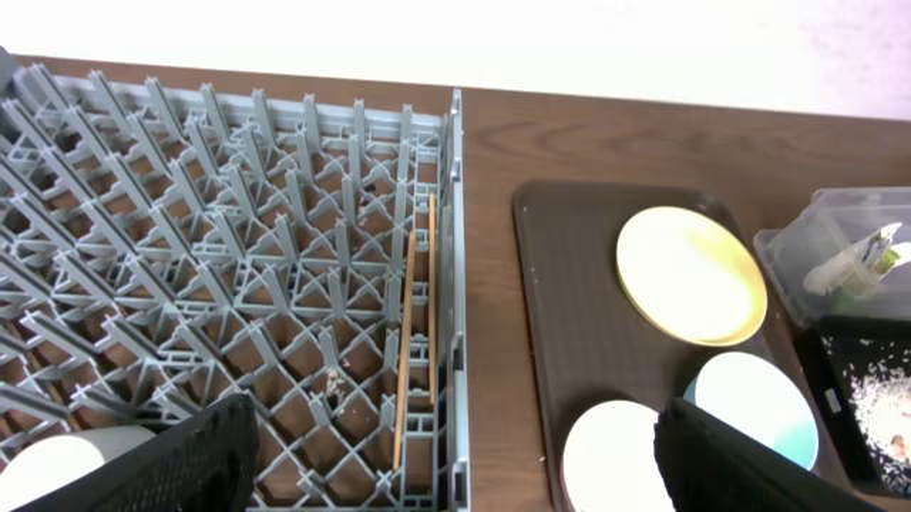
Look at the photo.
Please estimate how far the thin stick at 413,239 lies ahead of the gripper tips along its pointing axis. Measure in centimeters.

39.2 cm more.

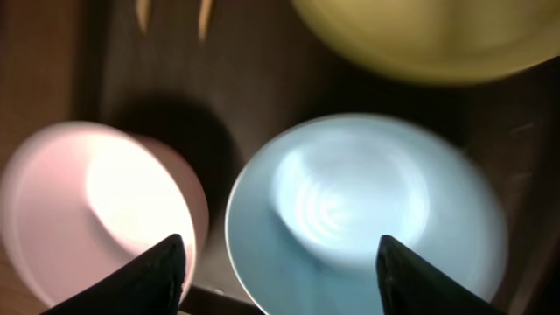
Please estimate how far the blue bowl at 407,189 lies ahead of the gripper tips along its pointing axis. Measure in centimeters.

7.7 cm more.

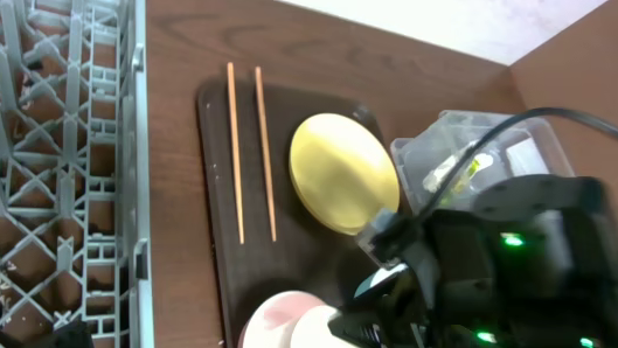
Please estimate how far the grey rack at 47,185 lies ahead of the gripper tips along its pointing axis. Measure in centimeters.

25.5 cm more.

